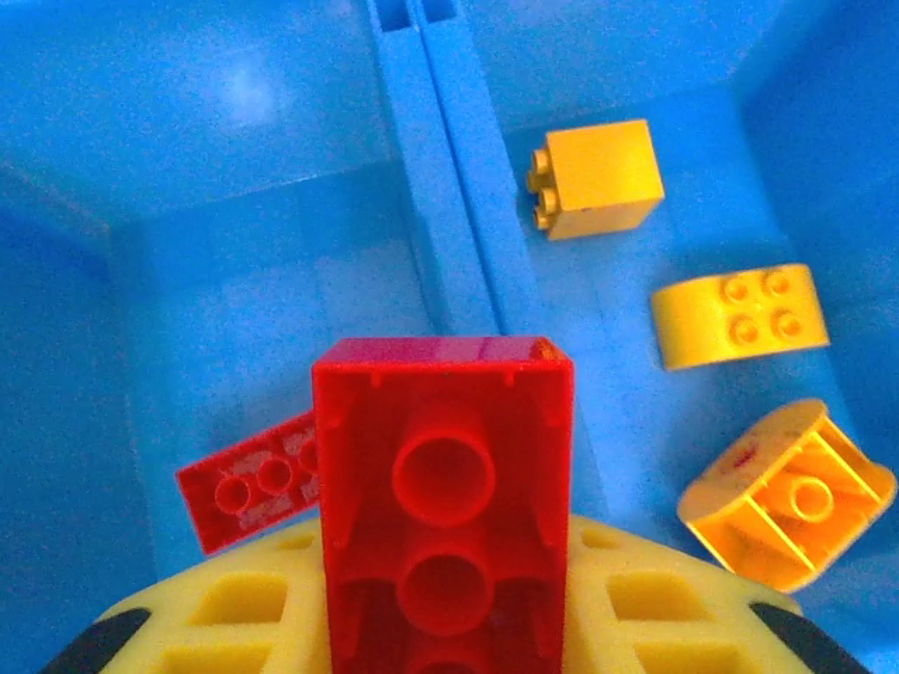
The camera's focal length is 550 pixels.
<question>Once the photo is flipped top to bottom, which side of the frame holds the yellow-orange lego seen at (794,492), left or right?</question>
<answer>Right</answer>
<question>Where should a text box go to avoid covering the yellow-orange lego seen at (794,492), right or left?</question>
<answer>Left</answer>
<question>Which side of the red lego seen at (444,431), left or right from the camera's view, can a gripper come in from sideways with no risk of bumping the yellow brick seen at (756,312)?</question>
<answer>Left</answer>
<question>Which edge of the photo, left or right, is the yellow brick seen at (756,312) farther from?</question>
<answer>Left</answer>
